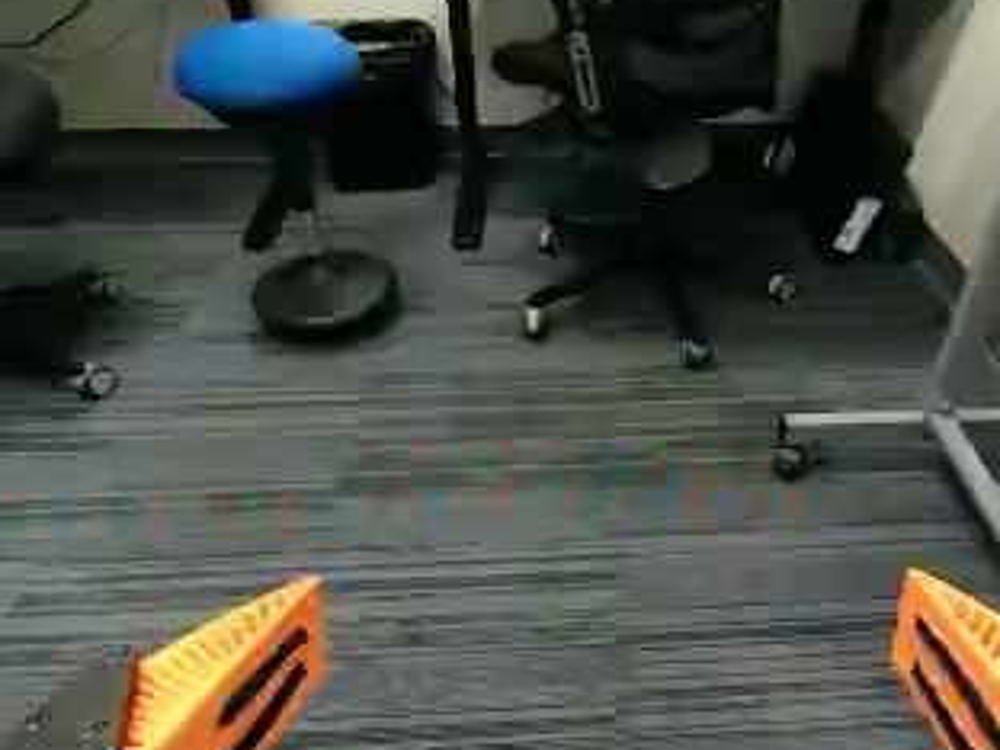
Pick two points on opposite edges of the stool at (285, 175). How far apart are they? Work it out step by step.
Physical size ~ 61.5 cm
Endpoints: (259, 22), (313, 341)
Apparent size = sqrt((313 - 259)**2 + (341 - 22)**2) = 324 px
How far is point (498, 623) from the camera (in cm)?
117.4
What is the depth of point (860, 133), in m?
2.039
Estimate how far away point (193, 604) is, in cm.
119.4
